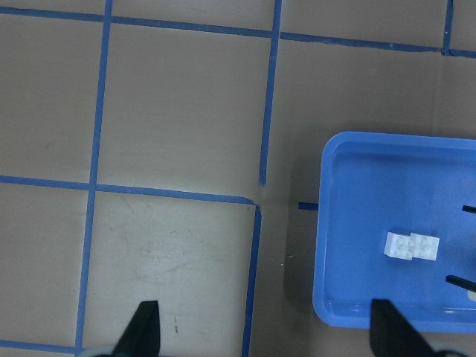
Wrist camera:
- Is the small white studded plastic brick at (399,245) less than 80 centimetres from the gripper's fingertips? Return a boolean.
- True
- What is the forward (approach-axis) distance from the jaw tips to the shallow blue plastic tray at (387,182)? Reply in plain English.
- The forward offset of the shallow blue plastic tray at (387,182) from the gripper's fingertips along the tool axis is 34.1 centimetres.
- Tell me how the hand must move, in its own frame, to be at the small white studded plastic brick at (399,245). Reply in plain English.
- The hand-frame displacement from the fingertips to the small white studded plastic brick at (399,245) is 20.6 centimetres to the right, 6.9 centimetres down and 31.5 centimetres forward.
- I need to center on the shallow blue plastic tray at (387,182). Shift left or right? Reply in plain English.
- Relative to my fingers, the shallow blue plastic tray at (387,182) is on my right.
